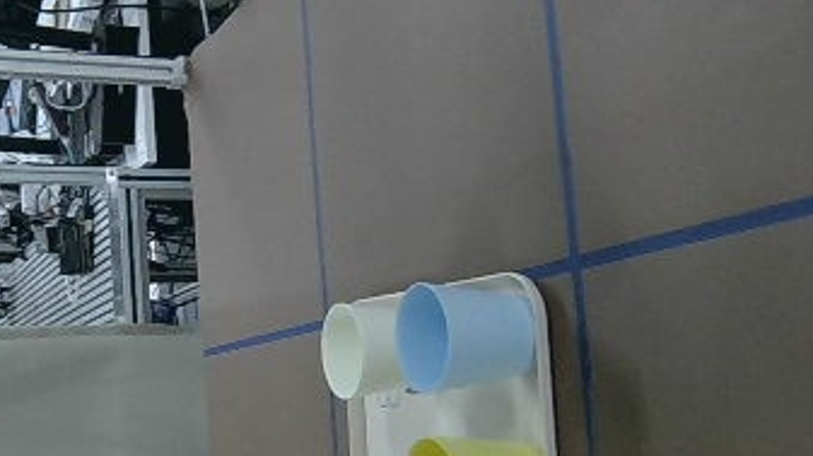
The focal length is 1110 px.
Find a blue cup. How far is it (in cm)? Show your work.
Position in the image: (461, 336)
Edges: (396, 336), (534, 336)
Apparent span = 534 - 396 = 138 px
Physical span ~ 9.5 cm
Distance from the camera = focal length * physical span / apparent span = 1110 * 9.5 / 138 = 76.4 cm
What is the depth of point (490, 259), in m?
0.838
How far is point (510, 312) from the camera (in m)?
0.760
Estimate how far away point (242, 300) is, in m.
1.336
